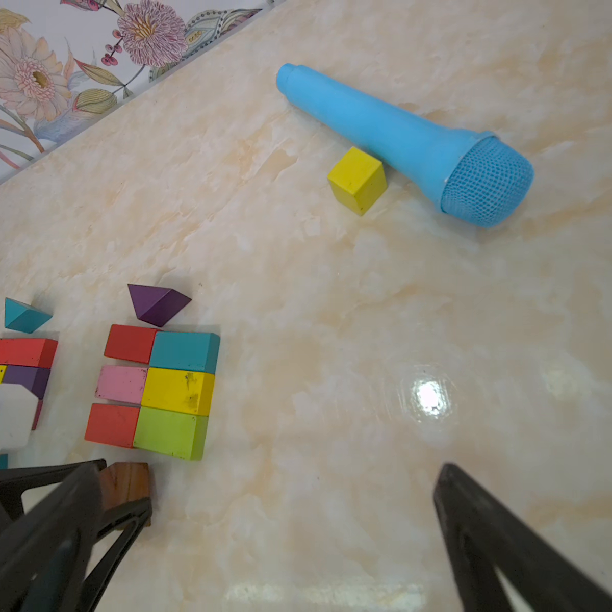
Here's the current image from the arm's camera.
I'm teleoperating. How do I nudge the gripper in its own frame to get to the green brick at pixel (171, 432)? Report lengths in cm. left by 7.7 centimetres, then down by 12.3 centimetres, then forward by 13.2 centimetres
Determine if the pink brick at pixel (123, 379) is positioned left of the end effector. yes
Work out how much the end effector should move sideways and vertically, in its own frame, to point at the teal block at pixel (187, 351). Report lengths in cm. left by 6.8 centimetres, then down by 8.0 centimetres
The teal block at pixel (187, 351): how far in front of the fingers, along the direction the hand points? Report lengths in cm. about 17.2 centimetres
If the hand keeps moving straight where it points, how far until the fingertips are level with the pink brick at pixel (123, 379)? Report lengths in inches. about 7.1 inches
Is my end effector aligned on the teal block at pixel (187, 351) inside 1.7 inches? no
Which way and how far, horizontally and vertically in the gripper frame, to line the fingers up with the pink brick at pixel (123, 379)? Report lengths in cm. left by 13.2 centimetres, then down by 11.4 centimetres
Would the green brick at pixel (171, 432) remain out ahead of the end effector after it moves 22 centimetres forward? no
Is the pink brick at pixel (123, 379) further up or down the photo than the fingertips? up
